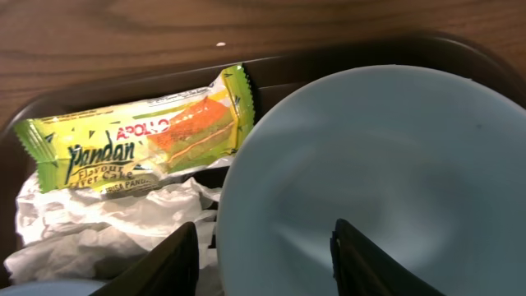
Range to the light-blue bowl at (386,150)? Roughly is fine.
125 millimeters.

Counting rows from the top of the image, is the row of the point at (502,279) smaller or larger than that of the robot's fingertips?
The row number is larger for the point at (502,279).

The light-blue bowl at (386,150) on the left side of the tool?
No.

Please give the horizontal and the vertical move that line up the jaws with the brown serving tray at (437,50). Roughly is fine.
Jog 98 millimeters to the right and 59 millimeters up.

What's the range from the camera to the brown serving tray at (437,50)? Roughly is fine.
It's roughly 147 millimeters from the lens.

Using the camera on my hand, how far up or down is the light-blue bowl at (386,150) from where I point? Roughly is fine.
Around 17 millimeters up, I think.

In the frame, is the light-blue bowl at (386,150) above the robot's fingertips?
Yes.

